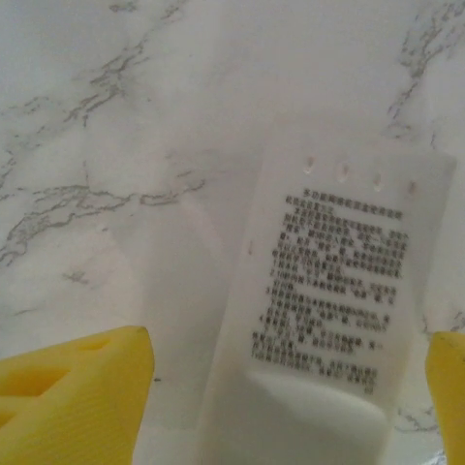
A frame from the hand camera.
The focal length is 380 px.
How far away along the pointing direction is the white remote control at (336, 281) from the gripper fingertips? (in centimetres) 0.5 cm
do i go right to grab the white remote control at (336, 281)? yes
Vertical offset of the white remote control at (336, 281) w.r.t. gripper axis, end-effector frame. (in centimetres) up 1.7 cm
